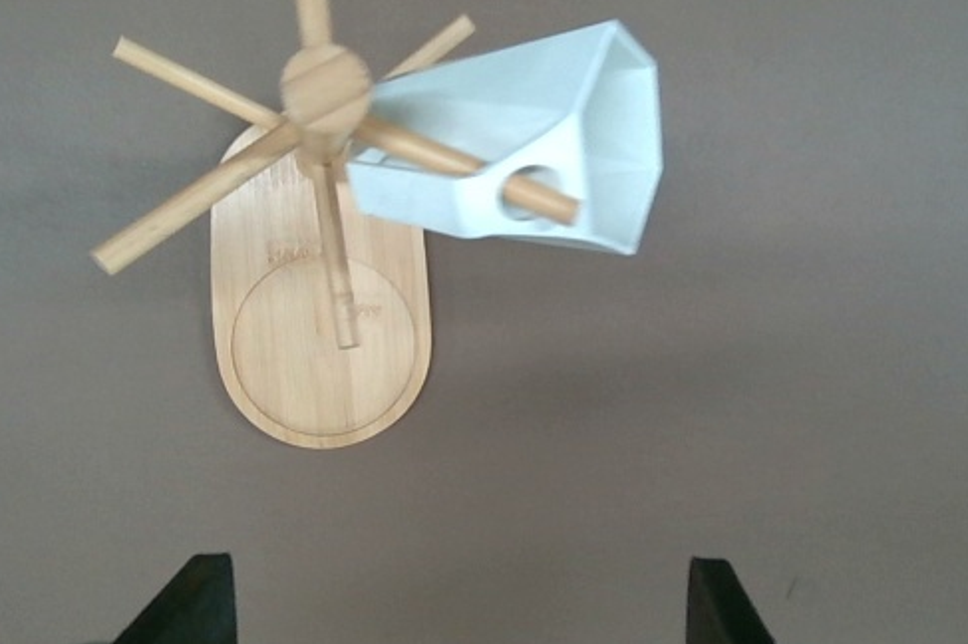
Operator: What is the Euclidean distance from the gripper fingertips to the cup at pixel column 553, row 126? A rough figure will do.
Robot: About 15 centimetres
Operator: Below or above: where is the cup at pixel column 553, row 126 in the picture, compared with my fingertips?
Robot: Above
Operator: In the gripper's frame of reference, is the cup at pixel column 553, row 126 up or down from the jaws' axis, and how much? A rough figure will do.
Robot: 11 centimetres up
